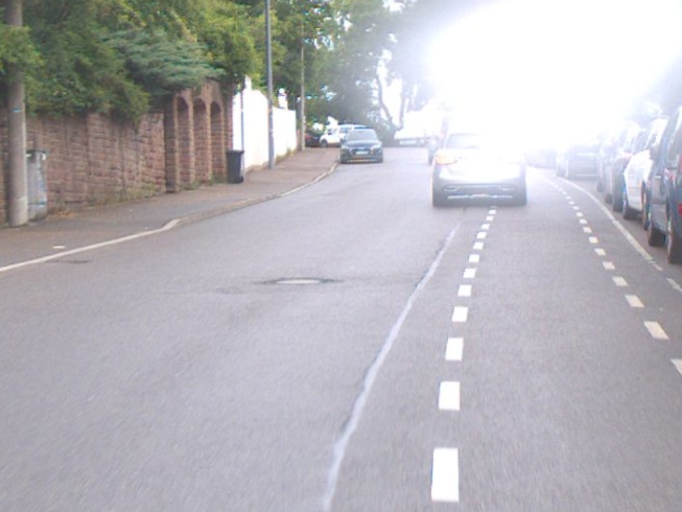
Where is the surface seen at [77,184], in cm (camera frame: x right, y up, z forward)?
(-491, 127, 3158)

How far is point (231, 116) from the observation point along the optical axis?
50.7 metres

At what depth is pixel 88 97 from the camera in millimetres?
30513

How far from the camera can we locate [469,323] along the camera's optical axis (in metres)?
12.7

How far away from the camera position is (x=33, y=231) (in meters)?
26.5

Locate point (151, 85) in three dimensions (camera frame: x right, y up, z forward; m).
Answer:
(-4.40, 3.78, 39.11)

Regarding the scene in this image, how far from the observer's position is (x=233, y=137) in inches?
1998

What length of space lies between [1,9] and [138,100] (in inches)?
209

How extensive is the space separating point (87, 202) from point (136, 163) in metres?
4.58

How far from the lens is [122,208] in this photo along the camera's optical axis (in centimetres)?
3245

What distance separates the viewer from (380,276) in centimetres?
1690

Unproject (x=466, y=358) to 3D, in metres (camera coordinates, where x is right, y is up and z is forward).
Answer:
(0.81, -0.62, 10.92)

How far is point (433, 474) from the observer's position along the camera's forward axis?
293 inches

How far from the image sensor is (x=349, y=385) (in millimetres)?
9857
